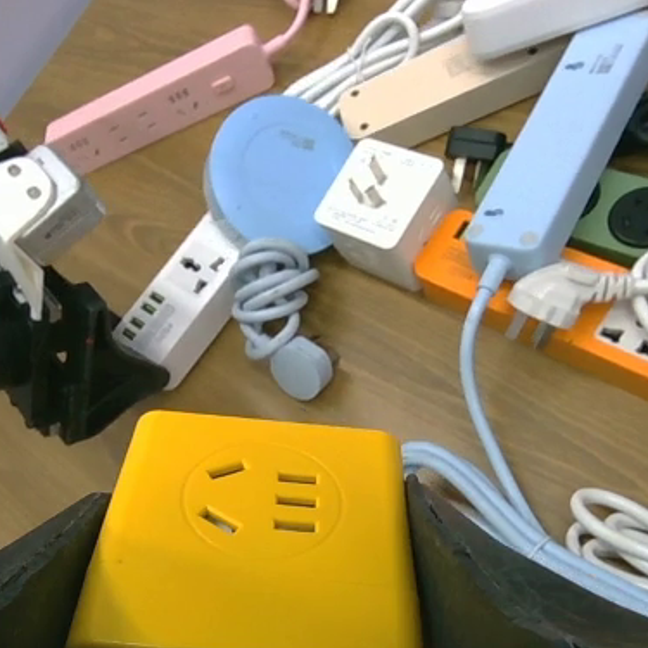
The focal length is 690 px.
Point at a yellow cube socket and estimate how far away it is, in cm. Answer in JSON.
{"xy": [246, 641], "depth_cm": 11.1}
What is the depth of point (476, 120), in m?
0.45
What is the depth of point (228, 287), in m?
0.45
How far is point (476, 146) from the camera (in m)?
0.41
